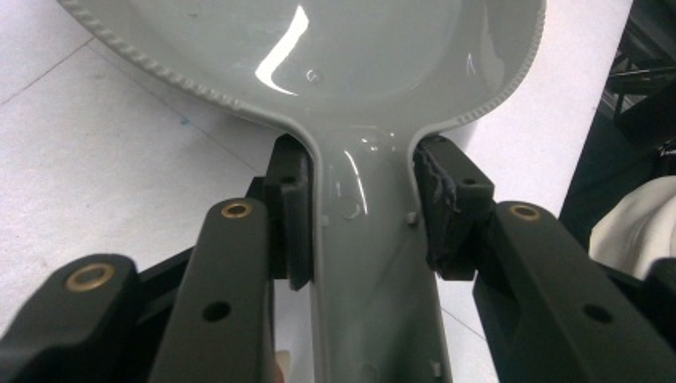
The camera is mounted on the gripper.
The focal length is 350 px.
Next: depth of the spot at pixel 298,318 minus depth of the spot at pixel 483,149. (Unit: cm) -4.5 centimeters
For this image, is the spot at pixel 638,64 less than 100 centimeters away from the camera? yes
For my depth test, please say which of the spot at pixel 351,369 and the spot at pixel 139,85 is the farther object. the spot at pixel 139,85
